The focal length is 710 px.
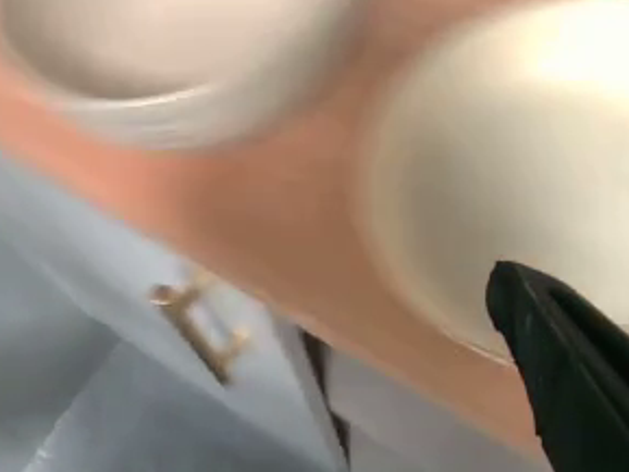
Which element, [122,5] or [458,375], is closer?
[458,375]

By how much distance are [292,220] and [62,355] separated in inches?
31.09

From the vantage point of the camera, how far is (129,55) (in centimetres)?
29.8

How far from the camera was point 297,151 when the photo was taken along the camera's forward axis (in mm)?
268

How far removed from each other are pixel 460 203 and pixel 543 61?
2.36 inches

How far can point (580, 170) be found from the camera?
0.252m

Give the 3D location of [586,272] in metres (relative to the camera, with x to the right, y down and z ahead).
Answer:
(0.081, 0.012, 0.238)

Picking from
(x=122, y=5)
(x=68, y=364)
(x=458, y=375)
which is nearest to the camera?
(x=458, y=375)

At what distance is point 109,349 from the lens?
1033 mm

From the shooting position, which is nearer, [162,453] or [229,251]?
[229,251]

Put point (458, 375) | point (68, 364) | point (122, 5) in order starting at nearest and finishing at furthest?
1. point (458, 375)
2. point (122, 5)
3. point (68, 364)

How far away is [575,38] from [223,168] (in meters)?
0.126

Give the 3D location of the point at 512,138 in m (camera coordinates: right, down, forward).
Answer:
(0.065, -0.032, 0.261)

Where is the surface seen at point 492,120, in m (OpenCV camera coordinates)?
(0.059, -0.039, 0.265)

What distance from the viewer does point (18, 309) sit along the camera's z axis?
0.816 metres

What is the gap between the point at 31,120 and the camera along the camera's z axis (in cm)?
29.1

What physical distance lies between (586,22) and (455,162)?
62 mm

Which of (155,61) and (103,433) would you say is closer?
(155,61)

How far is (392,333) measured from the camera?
9.03 inches

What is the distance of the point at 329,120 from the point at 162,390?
825mm

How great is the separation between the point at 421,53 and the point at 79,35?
13.9cm

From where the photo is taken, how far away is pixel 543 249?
242mm

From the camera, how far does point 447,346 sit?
227 mm
